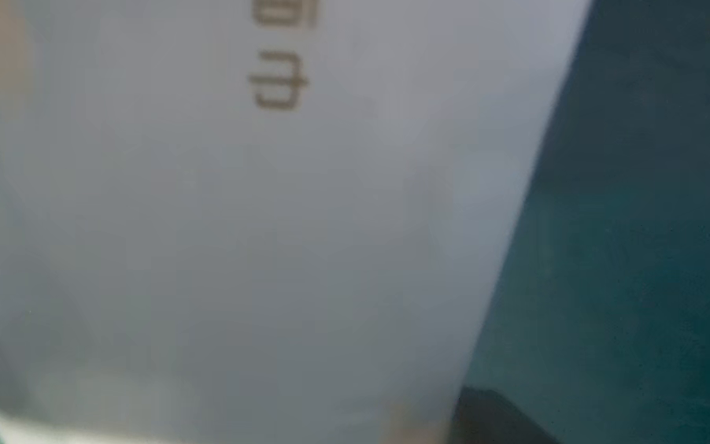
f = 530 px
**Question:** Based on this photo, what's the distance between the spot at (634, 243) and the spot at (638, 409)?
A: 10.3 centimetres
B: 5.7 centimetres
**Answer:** B

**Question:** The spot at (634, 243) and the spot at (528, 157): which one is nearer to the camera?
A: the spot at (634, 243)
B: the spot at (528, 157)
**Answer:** B

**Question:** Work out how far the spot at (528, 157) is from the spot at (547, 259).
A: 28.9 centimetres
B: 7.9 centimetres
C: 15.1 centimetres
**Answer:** B

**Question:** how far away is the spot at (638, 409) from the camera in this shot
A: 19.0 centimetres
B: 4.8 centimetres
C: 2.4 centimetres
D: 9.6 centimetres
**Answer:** A

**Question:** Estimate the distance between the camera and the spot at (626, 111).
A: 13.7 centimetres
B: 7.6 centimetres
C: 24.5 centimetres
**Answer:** A

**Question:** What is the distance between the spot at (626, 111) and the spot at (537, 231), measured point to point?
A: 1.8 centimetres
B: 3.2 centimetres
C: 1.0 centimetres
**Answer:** B

